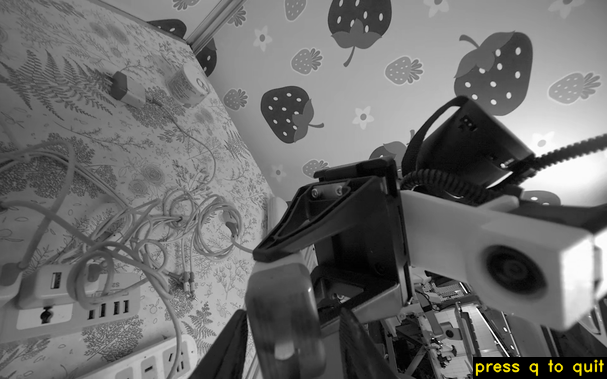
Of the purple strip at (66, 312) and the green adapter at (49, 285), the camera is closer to the green adapter.
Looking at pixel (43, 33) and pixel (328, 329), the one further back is pixel (43, 33).
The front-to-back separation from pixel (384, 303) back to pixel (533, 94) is 41cm.
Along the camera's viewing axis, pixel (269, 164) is 80cm out.
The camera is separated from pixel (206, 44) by 72cm.
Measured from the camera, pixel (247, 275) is 48cm away.
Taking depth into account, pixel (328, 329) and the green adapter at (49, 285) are 23cm apart.
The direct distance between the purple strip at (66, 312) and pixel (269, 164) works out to 64cm.
